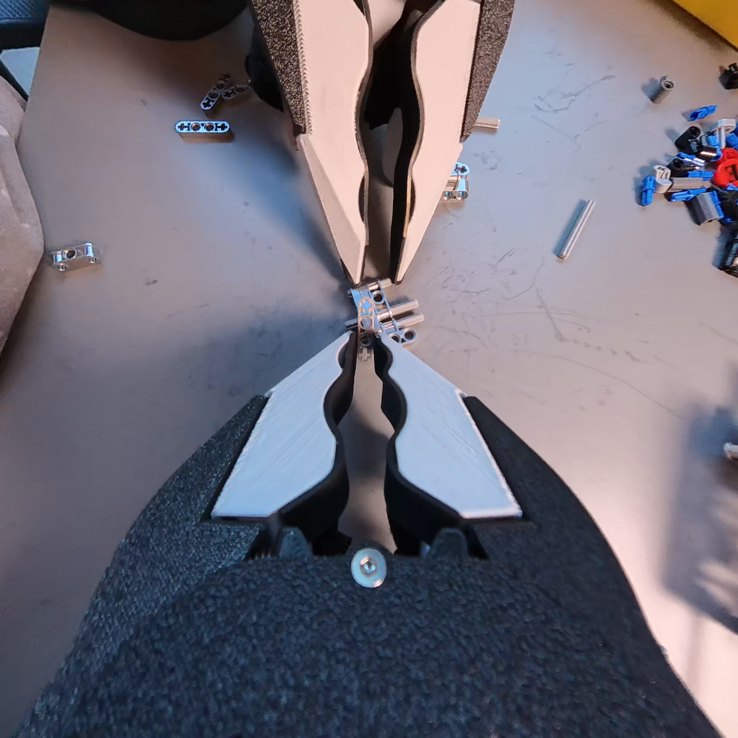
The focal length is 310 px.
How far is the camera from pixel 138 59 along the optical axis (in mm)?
197

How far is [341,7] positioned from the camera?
10.1cm

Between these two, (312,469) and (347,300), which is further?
(347,300)

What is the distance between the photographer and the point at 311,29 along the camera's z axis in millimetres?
101

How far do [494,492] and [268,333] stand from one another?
133 mm

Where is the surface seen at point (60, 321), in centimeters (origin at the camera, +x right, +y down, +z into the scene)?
(-16.3, -2.5, 16.4)

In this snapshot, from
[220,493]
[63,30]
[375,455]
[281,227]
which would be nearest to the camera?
[220,493]

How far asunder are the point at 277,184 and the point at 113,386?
0.141m

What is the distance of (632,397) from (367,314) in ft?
0.461

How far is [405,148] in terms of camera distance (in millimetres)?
135

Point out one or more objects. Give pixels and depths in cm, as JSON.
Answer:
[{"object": "three-hole beam", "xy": [203, 128], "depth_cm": 18.2}]

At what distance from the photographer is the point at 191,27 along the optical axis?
0.197 m

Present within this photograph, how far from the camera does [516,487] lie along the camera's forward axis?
69 mm

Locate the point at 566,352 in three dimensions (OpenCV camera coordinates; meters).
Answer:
(0.103, -0.009, 0.161)

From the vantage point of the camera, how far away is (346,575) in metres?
0.051

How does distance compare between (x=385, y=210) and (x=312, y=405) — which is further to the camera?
(x=385, y=210)

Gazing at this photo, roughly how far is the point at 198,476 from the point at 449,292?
143mm

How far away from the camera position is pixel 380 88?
14.6cm
